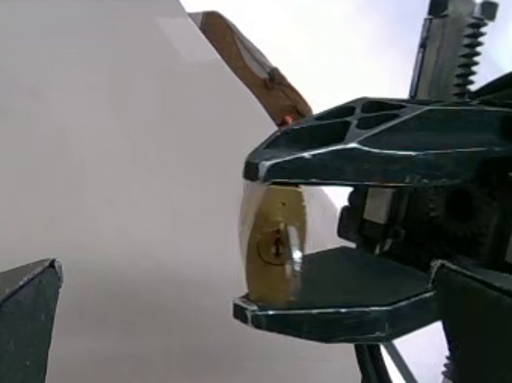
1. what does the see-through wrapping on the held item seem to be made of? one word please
plastic
2. Is the object at (278, 248)'s width under 0.9 inches?
yes
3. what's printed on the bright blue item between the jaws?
it's gold, not blue, with a dark emblem
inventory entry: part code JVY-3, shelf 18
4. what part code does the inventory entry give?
it's JVY-3
5. camera to the object at (278, 248) distance pls
4.5 inches
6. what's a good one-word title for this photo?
grip
